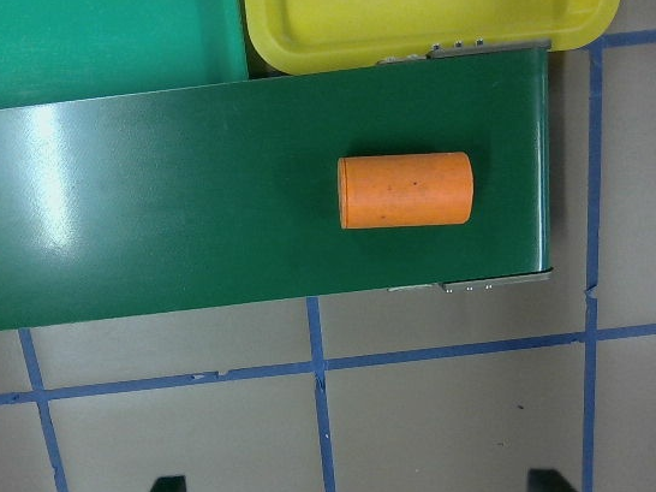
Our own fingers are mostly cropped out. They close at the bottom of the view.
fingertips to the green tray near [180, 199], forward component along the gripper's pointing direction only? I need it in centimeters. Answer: 23.1 cm along the approach axis.
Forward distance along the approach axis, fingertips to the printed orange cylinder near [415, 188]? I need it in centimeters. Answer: Approximately 19.9 cm.
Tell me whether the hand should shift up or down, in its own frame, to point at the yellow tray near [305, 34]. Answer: It's up.
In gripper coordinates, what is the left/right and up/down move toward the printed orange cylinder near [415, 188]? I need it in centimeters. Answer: You'd move 5.1 cm right and 9.6 cm up.
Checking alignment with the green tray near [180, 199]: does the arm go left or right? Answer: Left for the green tray near [180, 199].
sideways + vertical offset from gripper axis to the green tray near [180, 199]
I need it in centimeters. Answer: The gripper should go 10.2 cm left and 9.0 cm up.
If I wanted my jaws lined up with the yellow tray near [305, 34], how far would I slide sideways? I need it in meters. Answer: 0.018 m left, approximately.
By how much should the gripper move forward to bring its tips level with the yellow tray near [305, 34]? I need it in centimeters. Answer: 28.6 cm forward.
